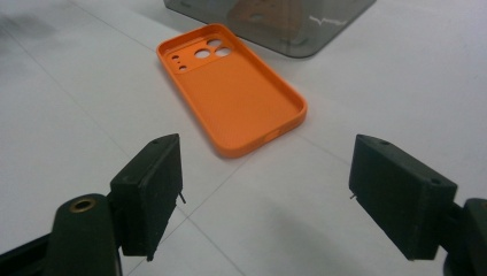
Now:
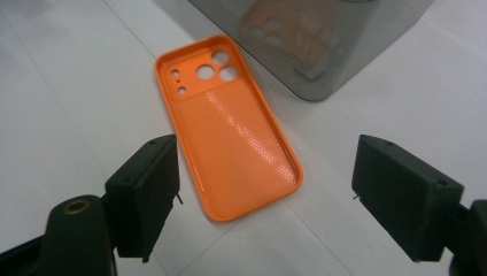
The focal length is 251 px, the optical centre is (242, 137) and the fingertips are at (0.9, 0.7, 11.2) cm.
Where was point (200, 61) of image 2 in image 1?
[197, 47]
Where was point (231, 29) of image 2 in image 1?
[221, 21]
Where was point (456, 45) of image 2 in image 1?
[415, 9]
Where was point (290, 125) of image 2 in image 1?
[286, 78]
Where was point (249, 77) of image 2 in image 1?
[242, 47]
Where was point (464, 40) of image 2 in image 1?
[420, 6]
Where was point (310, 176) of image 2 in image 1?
[314, 110]
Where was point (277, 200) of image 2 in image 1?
[287, 132]
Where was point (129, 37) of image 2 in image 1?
[131, 42]
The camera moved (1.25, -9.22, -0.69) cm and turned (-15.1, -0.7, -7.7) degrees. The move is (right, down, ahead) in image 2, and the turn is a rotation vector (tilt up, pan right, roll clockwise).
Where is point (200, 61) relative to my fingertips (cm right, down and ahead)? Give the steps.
Match in image 1: (197, 47)
Lens distortion: small
Without the rotation = (197, 47) rotated by (15.1, 0.7, 7.7) degrees = (213, -43)
Shift in y = -43 − 61 = -104 px
Pixels from centre = -43 − 137 = -180 px
Depth = (focal length × move down − pixels from centre × move ahead) ÷ shift = (251 × (-9.22) − (-180) × (-0.69)) ÷ (-104) = (-2314.22 − 124.2) ÷ (-104) = -2438.42 ÷ (-104) = 23.4 cm
Right of the camera = (x − centre x) × depth ÷ focal length = (200 − 242) × 23.4 ÷ 251 = -3.9 cm
Down from the camera = (y − centre y) × depth ÷ focal length = (61 − 137) × 23.4 ÷ 251 = -7.1 cm
Offset = (right, down, depth) − fingertips = (-3.9, -7.1, 23.4) − (0.9, 0.7, 11.2) = (-4.8, -7.8, 12.2) cm
If I closed now, would that point be between the fingertips? no
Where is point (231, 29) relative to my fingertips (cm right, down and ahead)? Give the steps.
Match in image 1: (221, 21)
Lens distortion: small
Without the rotation = (221, 21) rotated by (15.1, 0.7, 7.7) degrees = (244, -75)
Shift in y = -75 − 29 = -104 px
Pixels from centre = -75 − 137 = -212 px
Depth = (focal length × move down − pixels from centre × move ahead) ÷ shift = (251 × (-9.22) − (-212) × (-0.69)) ÷ (-104) = (-2314.22 − 146.28) ÷ (-104) = -2460.5 ÷ (-104) = 23.7 cm
Right of the camera = (x − centre x) × depth ÷ focal length = (231 − 242) × 23.7 ÷ 251 = -1.0 cm
Down from the camera = (y − centre y) × depth ÷ focal length = (29 − 137) × 23.7 ÷ 251 = -10.2 cm
Offset = (right, down, depth) − fingertips = (-1.0, -10.2, 23.7) − (0.9, 0.7, 11.2) = (-1.9, -10.9, 12.5) cm
If I closed now, would that point be between the fingertips? no
